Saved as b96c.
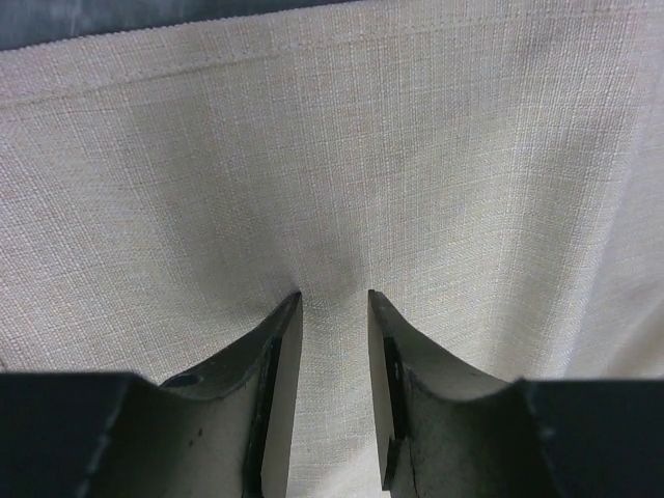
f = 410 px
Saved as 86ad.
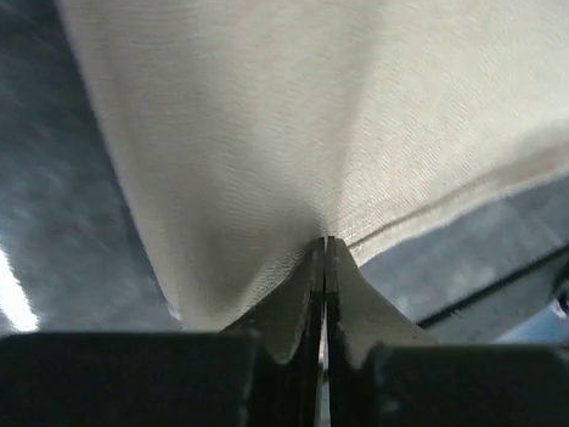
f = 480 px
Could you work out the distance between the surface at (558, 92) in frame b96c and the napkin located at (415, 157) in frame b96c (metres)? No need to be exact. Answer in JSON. {"value_m": 0.06}
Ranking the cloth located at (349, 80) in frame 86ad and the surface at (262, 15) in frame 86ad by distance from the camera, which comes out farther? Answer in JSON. {"value": "cloth located at (349, 80) in frame 86ad"}
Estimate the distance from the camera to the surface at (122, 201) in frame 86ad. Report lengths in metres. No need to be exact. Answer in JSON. {"value_m": 0.12}
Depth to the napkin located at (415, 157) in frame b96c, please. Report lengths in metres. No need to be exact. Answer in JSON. {"value_m": 0.14}
